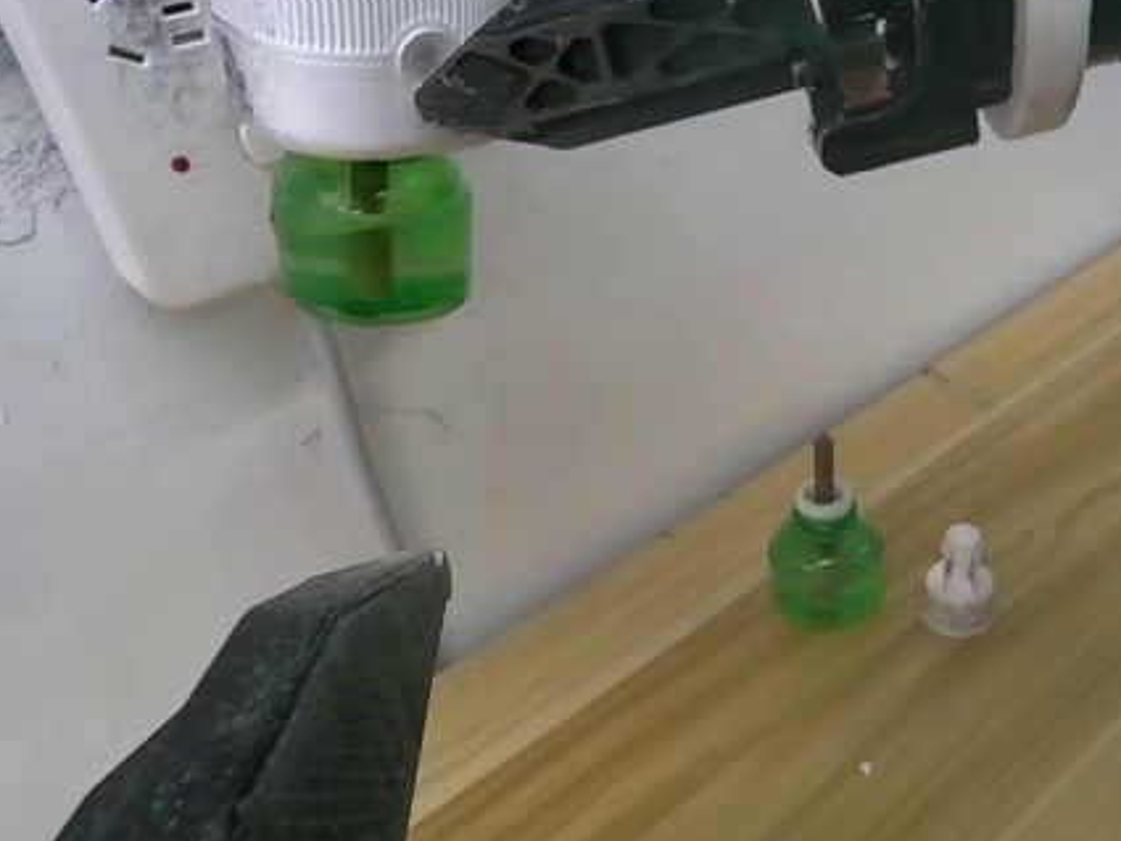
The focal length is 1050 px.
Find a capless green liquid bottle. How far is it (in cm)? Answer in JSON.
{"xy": [824, 562], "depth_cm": 38.4}
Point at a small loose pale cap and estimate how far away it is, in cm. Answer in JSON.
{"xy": [956, 591], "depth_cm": 37.4}
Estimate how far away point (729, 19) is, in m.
0.176
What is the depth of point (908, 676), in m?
0.369
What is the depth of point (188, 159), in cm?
25.3
